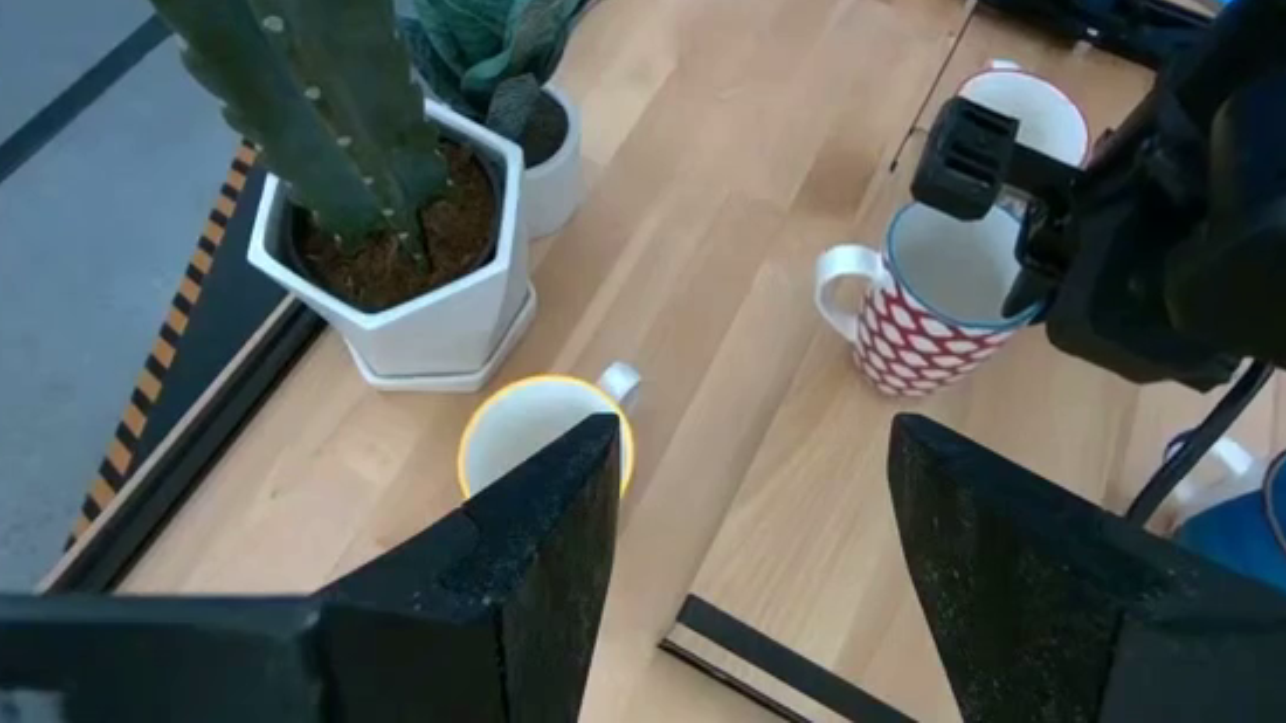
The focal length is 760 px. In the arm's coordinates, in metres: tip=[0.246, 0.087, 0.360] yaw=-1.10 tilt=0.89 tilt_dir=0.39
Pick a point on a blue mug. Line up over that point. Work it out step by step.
Blue mug: at (1266, 522)
Spot straight below the gripper: (635, 680)
Error right in the image ≈ 0.329 m
Error up in the image ≈ 0.069 m
Image right, in the arm's axes = (cos(yaw), sin(yaw)) = (cos(-1.10), sin(-1.10)) = (0.454, -0.891)
Image up, in the arm's axes = (-sin(yaw), cos(yaw)) = (0.891, 0.454)
Move = error right · image right + error up · image up = 0.329 · (0.454, -0.891) + 0.069 · (0.891, 0.454) = (0.211, -0.262) m
New position = tip + move = (0.246, 0.087) + (0.211, -0.262) = (0.457, -0.175) m
Distance to move = √(0.211² + (-0.262)²) = 0.336 m
Already lined up (within 0.02 m)? 0.336 ≥ 0.02, so no
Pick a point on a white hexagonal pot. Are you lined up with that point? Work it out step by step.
White hexagonal pot: at (433, 345)
Spot straight below the gripper: (635, 680)
Error right in the image ≈ -0.125 m
Error up in the image ≈ 0.163 m
Image right, in the arm's axes = (cos(yaw), sin(yaw)) = (cos(-1.10), sin(-1.10)) = (0.454, -0.891)
Image up, in the arm's axes = (-sin(yaw), cos(yaw)) = (0.891, 0.454)
Move = error right · image right + error up · image up = -0.125 · (0.454, -0.891) + 0.163 · (0.891, 0.454) = (0.088, 0.185) m
New position = tip + move = (0.246, 0.087) + (0.088, 0.185) = (0.334, 0.272) m
Distance to move = √(0.088² + 0.185²) = 0.205 m
Lined up (within 0.02 m)? 0.205 ≥ 0.02, so no
